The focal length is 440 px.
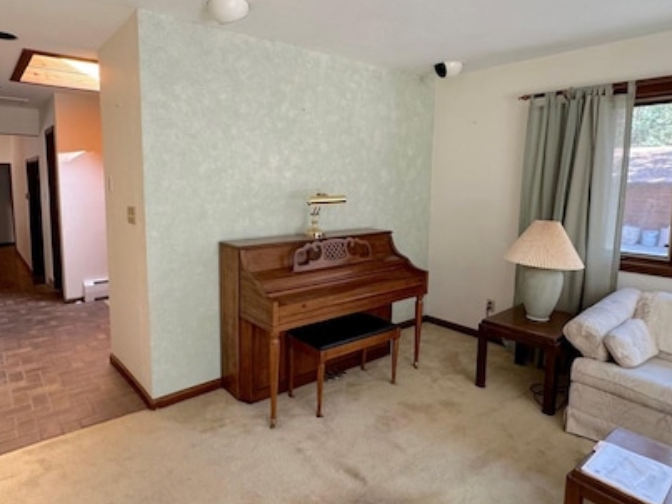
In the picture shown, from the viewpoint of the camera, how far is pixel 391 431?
266 cm

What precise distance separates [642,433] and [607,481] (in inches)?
36.5

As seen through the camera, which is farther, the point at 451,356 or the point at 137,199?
the point at 451,356

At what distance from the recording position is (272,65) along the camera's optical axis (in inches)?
115

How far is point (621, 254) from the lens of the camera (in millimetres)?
3381

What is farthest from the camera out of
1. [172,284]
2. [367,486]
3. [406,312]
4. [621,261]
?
[406,312]

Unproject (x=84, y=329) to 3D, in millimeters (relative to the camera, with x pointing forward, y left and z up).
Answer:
(3991, 2397, -728)

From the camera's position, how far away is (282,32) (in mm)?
2740

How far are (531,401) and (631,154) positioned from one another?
183cm

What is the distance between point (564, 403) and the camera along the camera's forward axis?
308 cm

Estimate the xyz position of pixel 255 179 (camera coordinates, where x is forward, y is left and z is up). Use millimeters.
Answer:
(2979, 567, 504)

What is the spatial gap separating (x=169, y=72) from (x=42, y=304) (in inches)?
144

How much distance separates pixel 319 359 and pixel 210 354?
0.79 m

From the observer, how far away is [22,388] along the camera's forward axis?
2.87 metres

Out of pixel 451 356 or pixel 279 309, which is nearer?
pixel 279 309

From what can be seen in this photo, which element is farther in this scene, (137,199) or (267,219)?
(267,219)

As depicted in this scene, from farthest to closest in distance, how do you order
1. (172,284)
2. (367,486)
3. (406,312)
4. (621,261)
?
(406,312) → (621,261) → (172,284) → (367,486)

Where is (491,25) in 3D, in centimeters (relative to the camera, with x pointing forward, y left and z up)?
(278, -93, 140)

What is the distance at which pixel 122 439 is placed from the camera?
240cm

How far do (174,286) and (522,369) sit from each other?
8.69ft

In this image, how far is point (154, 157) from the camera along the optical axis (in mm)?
2456

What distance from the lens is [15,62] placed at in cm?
315

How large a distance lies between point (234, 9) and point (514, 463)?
2.74 metres
